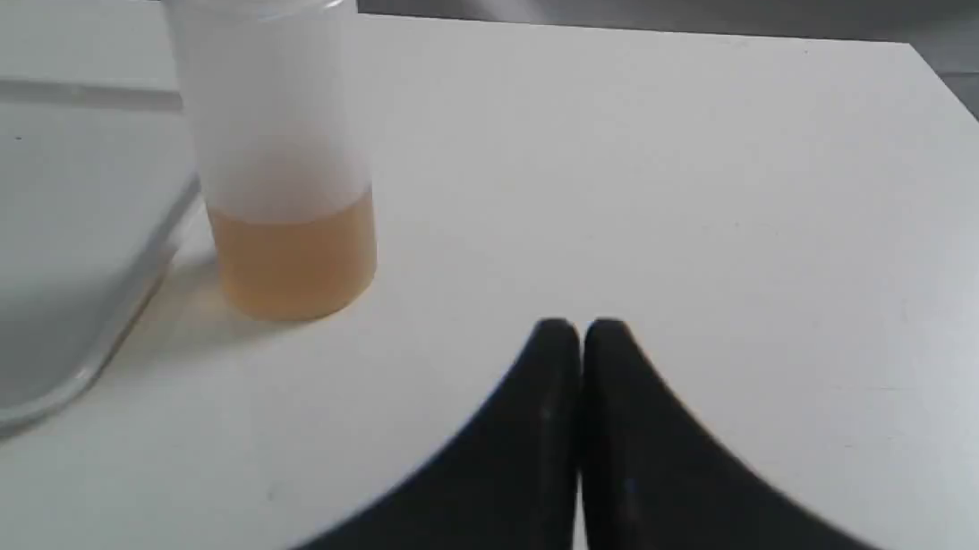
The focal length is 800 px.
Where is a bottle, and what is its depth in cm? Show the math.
Position in the image: (268, 129)
Edge pixels: (190, 126), (349, 94)
Apparent span = √((349 - 190)² + (126 - 94)²) = 162 px
Real span ≈ 6.3 cm
Depth = focal length · real span / apparent span = 800 · 6.3 / 162 = 31.1 cm
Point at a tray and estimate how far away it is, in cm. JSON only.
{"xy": [72, 219], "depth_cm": 41.0}
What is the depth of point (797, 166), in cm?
54.1
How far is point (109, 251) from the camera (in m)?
0.39
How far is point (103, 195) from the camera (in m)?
0.43
